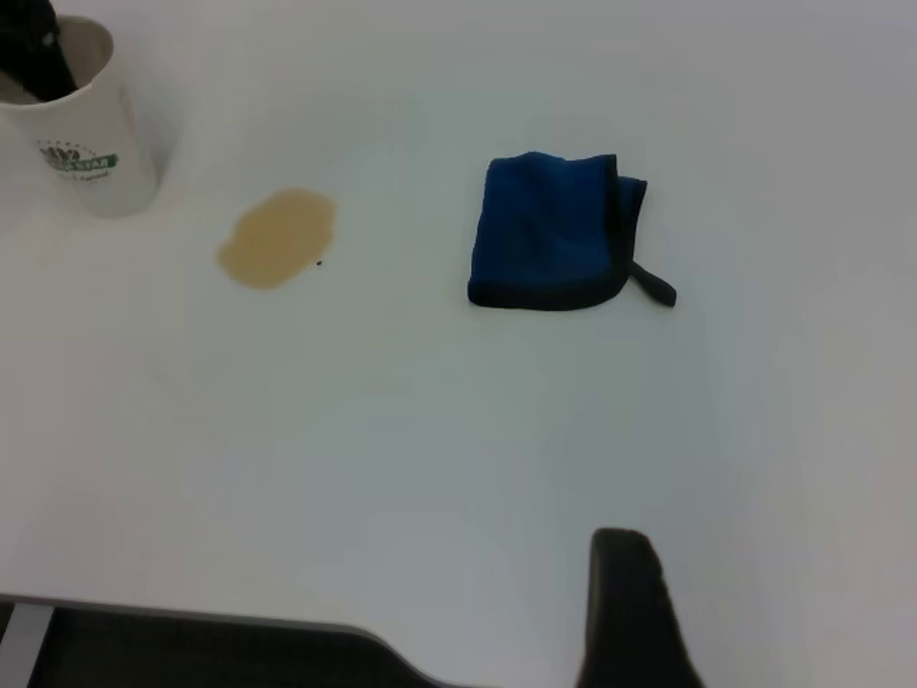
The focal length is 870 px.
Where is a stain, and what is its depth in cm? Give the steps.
Position in the image: (278, 237)
Opposite edges: (222, 268), (336, 208)
Size in pixels = sqrt((336 - 222)^2 + (268 - 208)^2) = 129 px
Actual size: about 9.2 cm
Depth = focal length * actual size / size in pixels = 870 * 9.2 / 129 = 62.0 cm
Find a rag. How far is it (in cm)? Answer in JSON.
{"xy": [552, 228], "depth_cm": 59.1}
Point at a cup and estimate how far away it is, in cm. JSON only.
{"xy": [85, 144], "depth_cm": 57.8}
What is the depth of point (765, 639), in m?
0.45
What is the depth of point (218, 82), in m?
0.71
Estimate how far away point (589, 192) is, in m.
0.60
